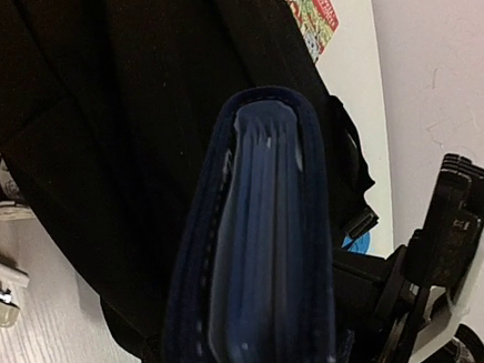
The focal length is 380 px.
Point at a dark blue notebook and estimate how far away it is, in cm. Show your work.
Position in the image: (262, 290)
Edges: (170, 288), (332, 280)
Apparent span = sqrt((332 - 170)^2 + (288 - 280)^2) = 162 px
Actual span ≈ 2.6 cm
Distance from the camera = focal length * actual span / apparent span = 380 * 2.6 / 162 = 6.1 cm
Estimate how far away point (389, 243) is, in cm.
79.0
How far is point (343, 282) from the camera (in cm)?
18.6
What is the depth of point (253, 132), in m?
0.069
